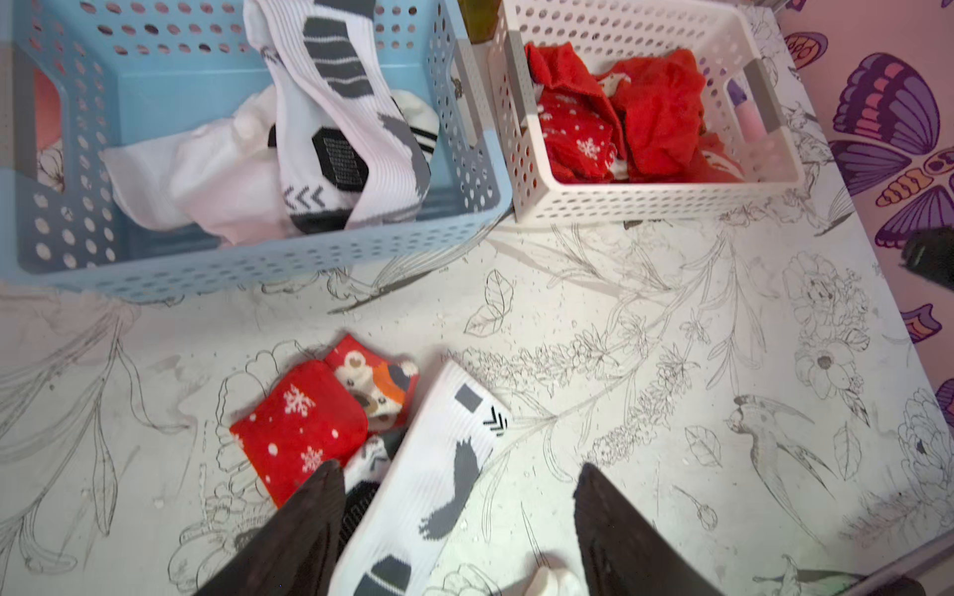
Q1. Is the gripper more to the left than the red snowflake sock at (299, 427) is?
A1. No

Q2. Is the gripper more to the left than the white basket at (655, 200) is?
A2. Yes

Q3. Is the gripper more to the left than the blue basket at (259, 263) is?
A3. No

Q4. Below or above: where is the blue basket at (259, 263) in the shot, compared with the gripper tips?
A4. Above

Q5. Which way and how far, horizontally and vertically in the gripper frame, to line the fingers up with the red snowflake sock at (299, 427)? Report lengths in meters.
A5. left 0.113, down 0.099

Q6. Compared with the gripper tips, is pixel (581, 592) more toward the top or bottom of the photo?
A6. Bottom

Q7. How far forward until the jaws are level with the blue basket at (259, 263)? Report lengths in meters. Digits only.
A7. 0.144

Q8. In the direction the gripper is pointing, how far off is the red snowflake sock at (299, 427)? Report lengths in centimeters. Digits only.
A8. 10.8

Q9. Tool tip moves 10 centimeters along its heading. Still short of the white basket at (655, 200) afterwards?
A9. Yes

